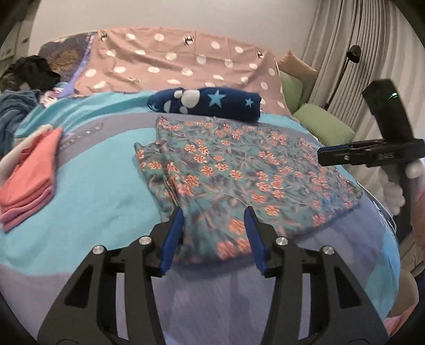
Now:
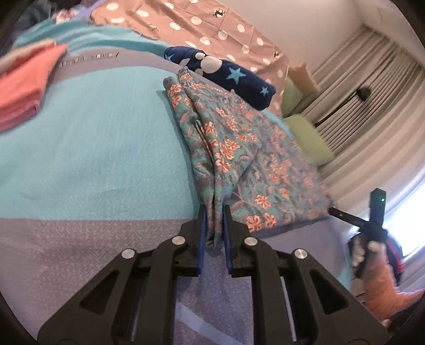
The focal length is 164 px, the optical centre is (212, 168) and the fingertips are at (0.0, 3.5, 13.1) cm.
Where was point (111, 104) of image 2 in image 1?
[100, 181]
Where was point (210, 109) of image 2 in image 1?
[175, 150]
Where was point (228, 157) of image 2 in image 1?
[187, 196]
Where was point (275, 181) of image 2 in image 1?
[260, 201]
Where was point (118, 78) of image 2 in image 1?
[104, 152]
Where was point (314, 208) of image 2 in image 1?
[323, 210]
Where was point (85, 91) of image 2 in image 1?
[82, 172]
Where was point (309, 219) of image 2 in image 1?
[314, 227]
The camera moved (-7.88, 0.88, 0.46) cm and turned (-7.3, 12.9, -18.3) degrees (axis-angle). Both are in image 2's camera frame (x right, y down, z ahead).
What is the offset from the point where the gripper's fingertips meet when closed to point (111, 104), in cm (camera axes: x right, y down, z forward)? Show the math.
Same point in image 1: (100, 181)
Lens distortion: too large to triangulate
Depth: about 14.0 cm
Right of the camera: about -10.8 cm
Down from the camera: about -6.8 cm
Offset = (right, down, depth) - fingertips = (-10.8, -6.8, 14.0) - (0.0, 3.5, 13.1) = (-10.8, -10.3, 0.9) cm
Would the fingertips close on that exact spot? no
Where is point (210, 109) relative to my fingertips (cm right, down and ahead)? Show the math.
Same point in image 1: (175, 150)
Lens distortion: small
Without the rotation = (175, 150) rotated by (7.3, -12.9, 18.3) degrees = (145, 108)
Disparity in x = 145 - 210 = -65 px
Pixels from centre = 145 - 212 = -67 px
Depth = (focal length * move right - pixels from centre * move ahead) / disparity = (164 * (-7.88) - (-67) * 0.46) / (-65) = (-1292.32 - (-30.82)) / (-65) = -1261.5 / (-65) = 19.4 cm
Right of the camera: about -0.3 cm
Down from the camera: about -7.3 cm
Offset = (right, down, depth) - fingertips = (-0.3, -7.3, 19.4) - (0.0, 3.5, 13.1) = (-0.3, -10.8, 6.3) cm
Would the fingertips close on that exact spot? no
